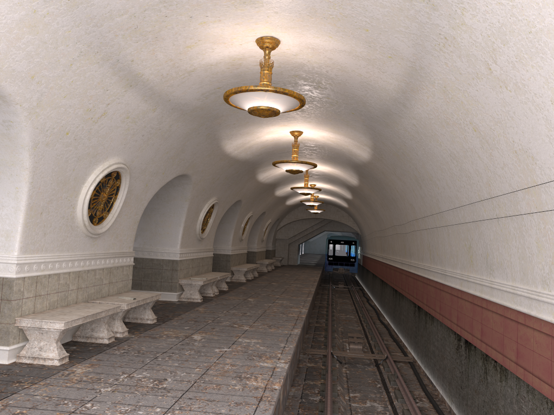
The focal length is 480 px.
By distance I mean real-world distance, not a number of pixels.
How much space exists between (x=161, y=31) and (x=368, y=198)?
12.1 meters

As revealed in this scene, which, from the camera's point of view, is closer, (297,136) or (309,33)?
(309,33)

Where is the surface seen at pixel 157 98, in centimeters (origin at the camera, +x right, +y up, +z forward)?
(-166, 152, 666)

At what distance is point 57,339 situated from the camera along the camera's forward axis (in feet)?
18.3

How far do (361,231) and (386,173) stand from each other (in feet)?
58.4

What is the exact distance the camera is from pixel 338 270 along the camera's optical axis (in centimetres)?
3175

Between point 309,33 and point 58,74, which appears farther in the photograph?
point 309,33

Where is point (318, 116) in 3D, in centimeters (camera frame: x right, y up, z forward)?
(80, 174, 919)

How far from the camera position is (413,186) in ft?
30.3

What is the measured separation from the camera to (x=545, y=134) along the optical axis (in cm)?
381

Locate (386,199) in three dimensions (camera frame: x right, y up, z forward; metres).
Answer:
(2.99, 0.23, 13.08)

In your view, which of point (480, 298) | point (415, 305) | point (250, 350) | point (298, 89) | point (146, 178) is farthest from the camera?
point (415, 305)

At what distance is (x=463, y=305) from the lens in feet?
23.3

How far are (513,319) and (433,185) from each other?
306cm

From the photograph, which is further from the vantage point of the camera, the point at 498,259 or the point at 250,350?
the point at 250,350

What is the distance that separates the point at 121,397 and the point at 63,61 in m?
3.34

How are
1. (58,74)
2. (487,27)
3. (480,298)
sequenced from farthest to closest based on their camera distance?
(480,298)
(58,74)
(487,27)

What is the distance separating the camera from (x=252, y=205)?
18.4m

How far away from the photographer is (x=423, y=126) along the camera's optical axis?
6.42 meters

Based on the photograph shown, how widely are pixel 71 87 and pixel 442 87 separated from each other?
3.97 m

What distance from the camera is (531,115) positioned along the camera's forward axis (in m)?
3.88

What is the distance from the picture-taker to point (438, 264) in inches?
347

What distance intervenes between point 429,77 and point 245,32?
85.8 inches
